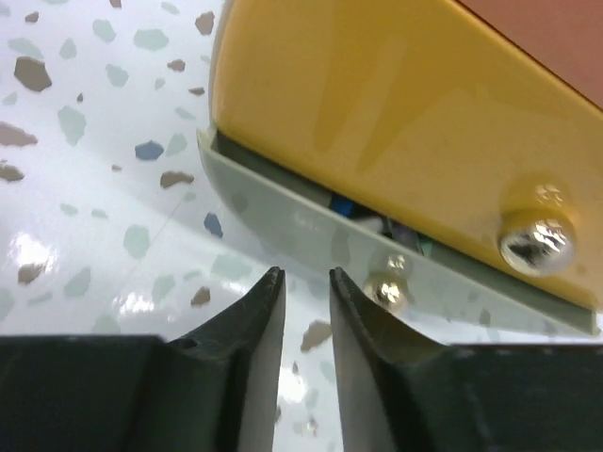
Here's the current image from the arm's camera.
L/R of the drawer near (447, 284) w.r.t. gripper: Right.
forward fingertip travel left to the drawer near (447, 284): 8 millimeters.
